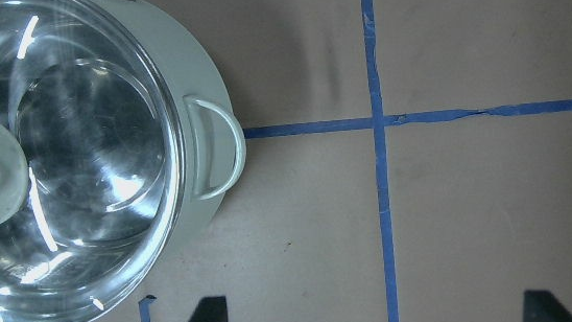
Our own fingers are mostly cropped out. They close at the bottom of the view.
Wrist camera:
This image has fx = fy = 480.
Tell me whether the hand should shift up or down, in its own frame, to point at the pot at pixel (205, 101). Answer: To aim directly at the pot at pixel (205, 101), the end effector must shift, in its own frame, up.
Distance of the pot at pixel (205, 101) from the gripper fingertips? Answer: The fingertips are 0.212 metres from the pot at pixel (205, 101).
